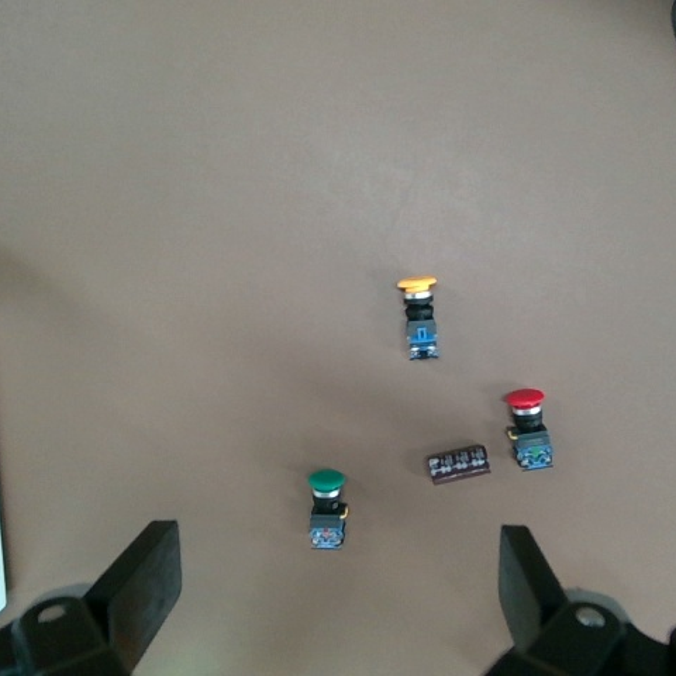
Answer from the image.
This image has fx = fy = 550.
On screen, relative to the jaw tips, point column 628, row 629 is lower.
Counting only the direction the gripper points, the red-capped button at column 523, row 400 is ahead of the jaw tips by 39 cm.
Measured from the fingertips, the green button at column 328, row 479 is 42 cm away.
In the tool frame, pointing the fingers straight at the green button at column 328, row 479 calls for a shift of 4 cm left and 13 cm down.
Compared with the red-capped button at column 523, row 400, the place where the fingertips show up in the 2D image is lower.
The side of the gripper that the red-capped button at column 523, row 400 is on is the right.
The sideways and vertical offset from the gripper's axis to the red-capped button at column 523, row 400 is 16 cm right and 5 cm down.
